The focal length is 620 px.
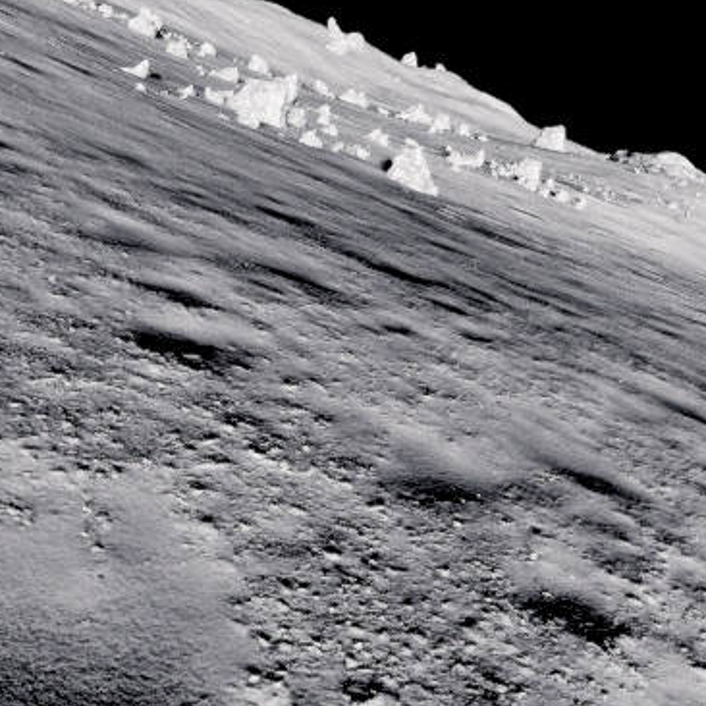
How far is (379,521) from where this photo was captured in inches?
136

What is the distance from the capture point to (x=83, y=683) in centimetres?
210

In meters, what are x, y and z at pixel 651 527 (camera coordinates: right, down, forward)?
(2.33, 1.36, 4.44)

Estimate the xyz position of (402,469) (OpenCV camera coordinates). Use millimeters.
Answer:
(343, 792, 4068)

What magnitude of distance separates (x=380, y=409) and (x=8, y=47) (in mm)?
15274

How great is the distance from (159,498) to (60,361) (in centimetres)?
138

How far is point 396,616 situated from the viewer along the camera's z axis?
279 centimetres

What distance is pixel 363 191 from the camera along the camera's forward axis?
640 inches

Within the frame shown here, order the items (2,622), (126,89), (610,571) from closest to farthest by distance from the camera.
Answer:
(2,622) → (610,571) → (126,89)

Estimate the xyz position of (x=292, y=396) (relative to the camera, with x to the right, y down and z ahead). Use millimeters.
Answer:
(-414, 333, 4554)

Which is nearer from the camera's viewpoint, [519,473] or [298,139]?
[519,473]

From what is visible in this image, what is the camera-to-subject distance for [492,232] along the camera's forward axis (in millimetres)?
18436

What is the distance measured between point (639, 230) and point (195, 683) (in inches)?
1443

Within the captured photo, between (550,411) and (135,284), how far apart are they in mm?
4018

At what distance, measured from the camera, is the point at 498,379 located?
6500 millimetres

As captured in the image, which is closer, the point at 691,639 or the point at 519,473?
the point at 691,639

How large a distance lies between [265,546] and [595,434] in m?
4.11

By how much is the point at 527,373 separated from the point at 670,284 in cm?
1847

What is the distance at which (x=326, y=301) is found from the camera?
690 cm

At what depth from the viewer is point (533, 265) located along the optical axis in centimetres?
1560

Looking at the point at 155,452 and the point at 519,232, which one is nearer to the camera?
the point at 155,452

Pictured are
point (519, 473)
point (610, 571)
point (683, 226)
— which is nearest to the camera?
point (610, 571)

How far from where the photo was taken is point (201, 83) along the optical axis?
26.4m
